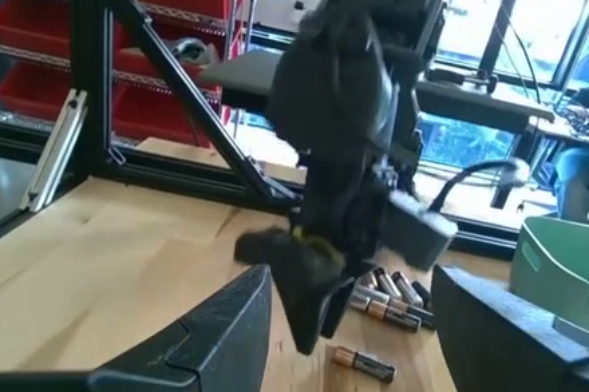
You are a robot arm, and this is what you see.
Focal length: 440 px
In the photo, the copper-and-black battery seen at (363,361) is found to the right of the gripper.
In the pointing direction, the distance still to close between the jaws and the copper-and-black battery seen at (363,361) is 0.18 metres.
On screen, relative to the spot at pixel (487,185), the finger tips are lower.
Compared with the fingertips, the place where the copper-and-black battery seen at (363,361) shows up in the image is lower.
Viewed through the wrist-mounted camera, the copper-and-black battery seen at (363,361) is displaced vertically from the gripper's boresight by 0.18 metres down.
